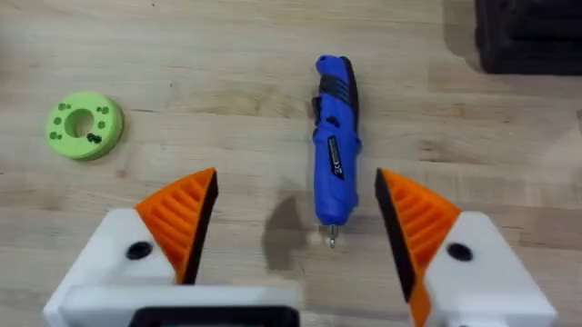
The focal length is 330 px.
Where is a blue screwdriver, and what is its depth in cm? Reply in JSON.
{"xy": [336, 141], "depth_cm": 37.3}
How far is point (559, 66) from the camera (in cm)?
40.6
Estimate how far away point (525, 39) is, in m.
0.373
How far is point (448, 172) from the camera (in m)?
0.403
